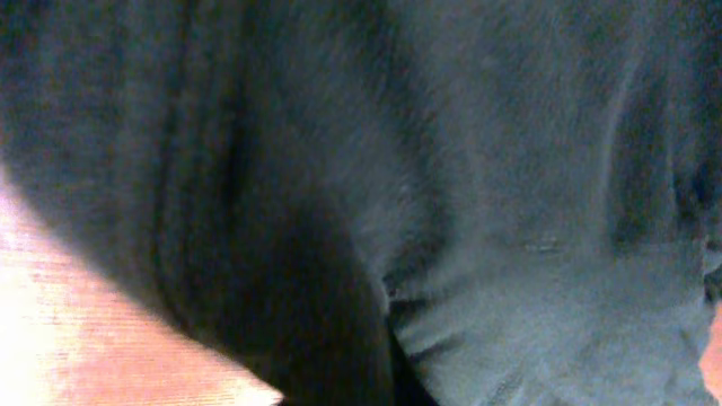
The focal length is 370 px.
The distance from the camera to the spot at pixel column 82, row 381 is 3.6 in.
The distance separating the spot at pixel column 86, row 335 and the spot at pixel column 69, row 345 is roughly 0.2 in.
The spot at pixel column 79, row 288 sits 3.1 in from the camera.
